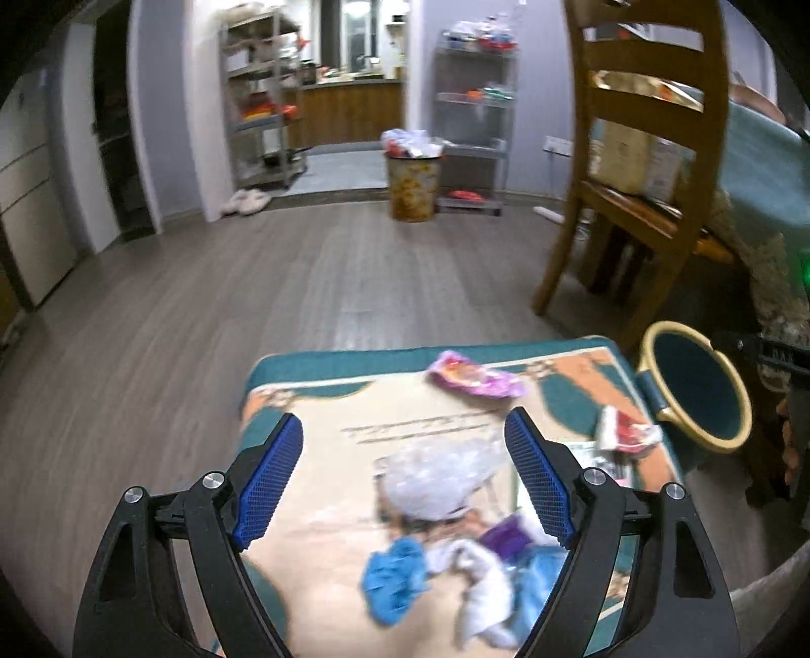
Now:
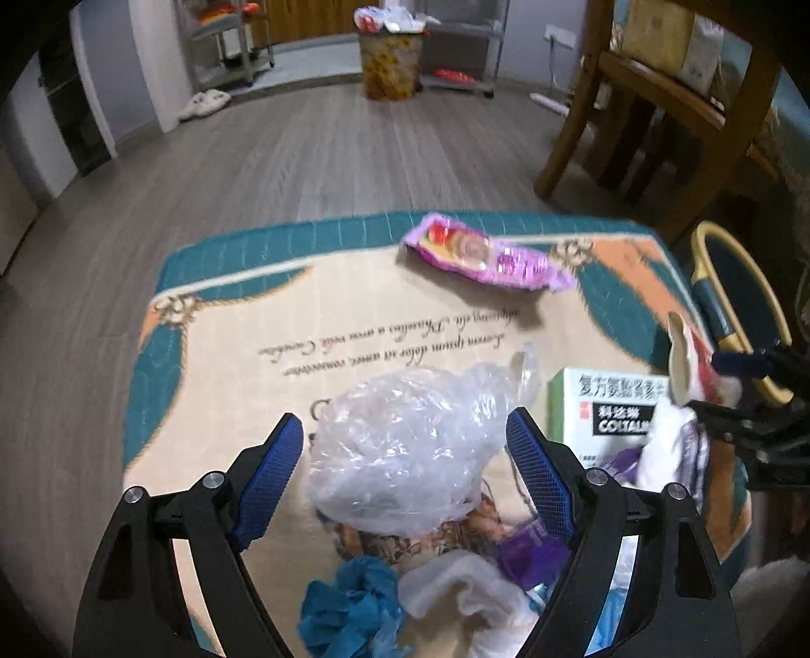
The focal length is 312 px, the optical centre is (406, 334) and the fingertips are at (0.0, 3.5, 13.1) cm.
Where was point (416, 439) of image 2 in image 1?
[438, 471]
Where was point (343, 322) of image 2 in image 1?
[394, 416]
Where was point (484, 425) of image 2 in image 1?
[472, 469]
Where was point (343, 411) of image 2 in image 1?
[396, 461]
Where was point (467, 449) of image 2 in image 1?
[466, 477]
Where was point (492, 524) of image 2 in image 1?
[478, 527]
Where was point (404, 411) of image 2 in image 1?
[430, 458]
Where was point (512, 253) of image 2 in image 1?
[495, 375]
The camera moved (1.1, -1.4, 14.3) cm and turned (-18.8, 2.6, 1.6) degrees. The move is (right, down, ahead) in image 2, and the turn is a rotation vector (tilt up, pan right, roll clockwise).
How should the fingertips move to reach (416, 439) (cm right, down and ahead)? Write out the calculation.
Match in image 1: (438, 471)
Lens distortion: too large to triangulate
Depth: about 13.9 cm
Right of the camera: about 0.5 cm
Down from the camera: about 4.9 cm
Offset = (right, down, depth) - fingertips = (0.5, 4.9, 13.9) - (0.0, 3.5, 13.1) = (0.5, 1.4, 0.8) cm
Is that point where the fingertips would close? maybe
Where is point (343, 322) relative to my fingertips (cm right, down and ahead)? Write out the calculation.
Match in image 1: (394, 416)
Lens distortion: small
With the camera's turn undone = (394, 416) rotated by (18.8, -2.6, -1.6) degrees = (381, 312)
Parallax in x = 381 - 343 = 38 px
Pixels from centre = 381 - 406 = -25 px
Depth = (focal length * move right - pixels from centre * move ahead) / parallax = (312 * 1.1 - (-25) * 14.3) / 38 = (343.2 - (-357.5)) / 38 = 700.7 / 38 = 18.4 cm
Right of the camera = (x - centre x) * depth / focal length = (343 - 406) * 18.4 / 312 = -3.7 cm
Down from the camera = (y - centre y) * depth / focal length = (322 - 334) * 18.4 / 312 = -0.7 cm
Offset = (right, down, depth) - fingertips = (-3.7, -0.7, 18.4) - (0.0, 3.5, 13.1) = (-3.7, -4.2, 5.3) cm
Is that point where the fingertips would close? no
